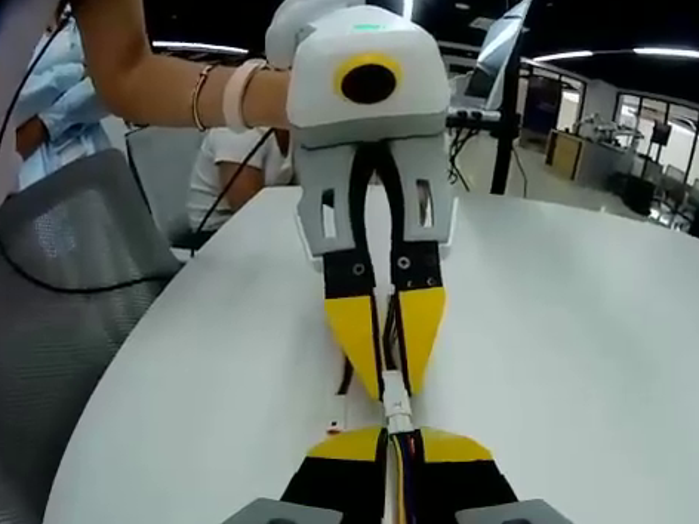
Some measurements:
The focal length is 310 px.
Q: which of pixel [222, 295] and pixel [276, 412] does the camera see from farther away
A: pixel [222, 295]
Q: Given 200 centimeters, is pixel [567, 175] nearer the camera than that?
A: no
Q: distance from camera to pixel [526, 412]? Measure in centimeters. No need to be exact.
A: 16 centimeters
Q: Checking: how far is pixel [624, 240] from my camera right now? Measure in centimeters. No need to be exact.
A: 39 centimeters
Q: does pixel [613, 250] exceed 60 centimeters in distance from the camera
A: no
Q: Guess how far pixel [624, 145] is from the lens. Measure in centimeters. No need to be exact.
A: 317 centimeters
